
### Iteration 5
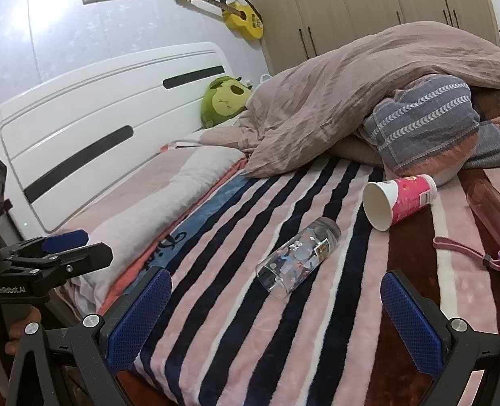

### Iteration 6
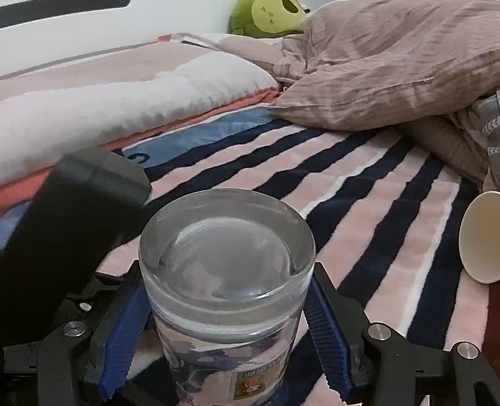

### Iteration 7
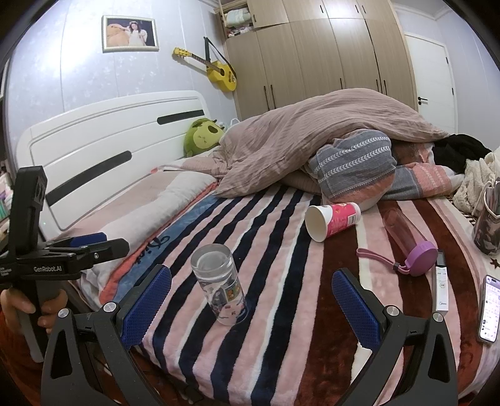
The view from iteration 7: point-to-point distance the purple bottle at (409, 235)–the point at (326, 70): 200.9 cm
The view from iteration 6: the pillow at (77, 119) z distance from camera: 35.4 cm
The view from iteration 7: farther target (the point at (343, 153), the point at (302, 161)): the point at (302, 161)
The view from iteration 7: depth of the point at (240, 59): 173.2 cm
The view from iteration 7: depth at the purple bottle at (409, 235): 30.2 cm
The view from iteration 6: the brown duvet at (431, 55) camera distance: 42.8 cm
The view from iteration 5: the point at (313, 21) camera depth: 164.0 cm
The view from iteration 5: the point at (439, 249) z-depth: 27.8 cm
